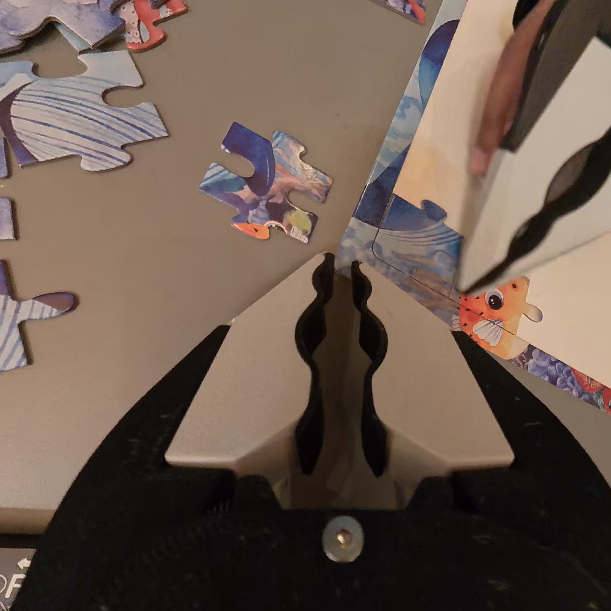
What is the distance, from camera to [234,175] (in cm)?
14.5

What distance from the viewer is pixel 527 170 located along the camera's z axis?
124 mm

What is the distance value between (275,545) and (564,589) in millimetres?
39

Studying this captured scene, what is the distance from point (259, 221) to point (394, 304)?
70 millimetres

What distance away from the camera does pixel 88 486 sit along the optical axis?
0.07 m

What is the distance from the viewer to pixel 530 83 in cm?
11.2

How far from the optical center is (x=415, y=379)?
0.08 m

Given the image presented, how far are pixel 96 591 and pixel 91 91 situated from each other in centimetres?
14.9

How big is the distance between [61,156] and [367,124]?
0.12 m

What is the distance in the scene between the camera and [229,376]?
0.09 meters

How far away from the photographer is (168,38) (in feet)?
0.48

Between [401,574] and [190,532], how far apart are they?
0.03 meters

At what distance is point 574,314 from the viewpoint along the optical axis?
19.1 centimetres

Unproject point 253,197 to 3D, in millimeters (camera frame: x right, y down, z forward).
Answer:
(-20, -44, 146)

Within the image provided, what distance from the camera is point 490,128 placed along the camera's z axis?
151mm

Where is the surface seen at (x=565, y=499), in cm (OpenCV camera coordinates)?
(4.3, 3.2, 5.4)

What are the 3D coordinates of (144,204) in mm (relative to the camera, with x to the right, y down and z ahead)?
(-57, -37, 136)
